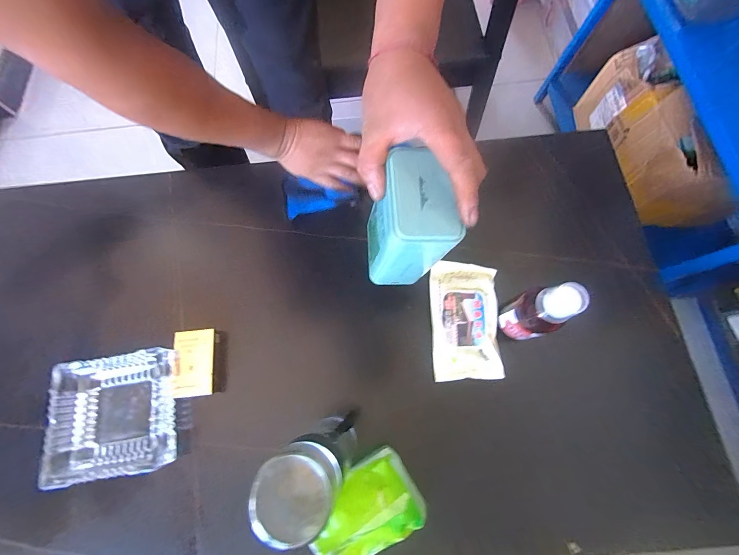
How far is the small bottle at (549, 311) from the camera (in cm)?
37.1
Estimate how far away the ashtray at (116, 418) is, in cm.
42.5
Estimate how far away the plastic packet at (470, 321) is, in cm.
43.4
